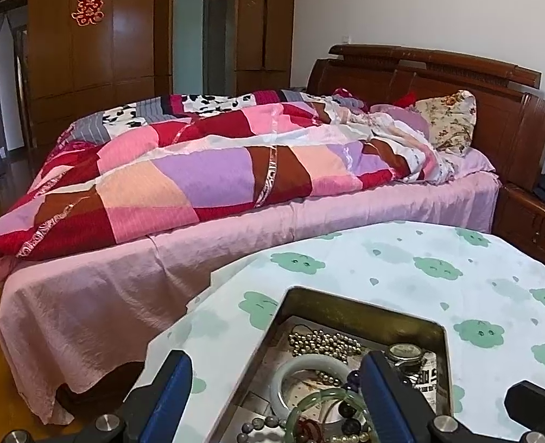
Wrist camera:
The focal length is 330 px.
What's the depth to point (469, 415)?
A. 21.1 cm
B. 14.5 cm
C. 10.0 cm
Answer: A. 21.1 cm
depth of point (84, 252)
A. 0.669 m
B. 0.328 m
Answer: A. 0.669 m
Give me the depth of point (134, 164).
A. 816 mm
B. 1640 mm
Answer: A. 816 mm
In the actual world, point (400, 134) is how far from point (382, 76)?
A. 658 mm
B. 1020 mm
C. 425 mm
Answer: B. 1020 mm
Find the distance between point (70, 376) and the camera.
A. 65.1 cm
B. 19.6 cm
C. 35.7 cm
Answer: A. 65.1 cm
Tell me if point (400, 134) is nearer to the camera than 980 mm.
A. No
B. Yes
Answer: A. No
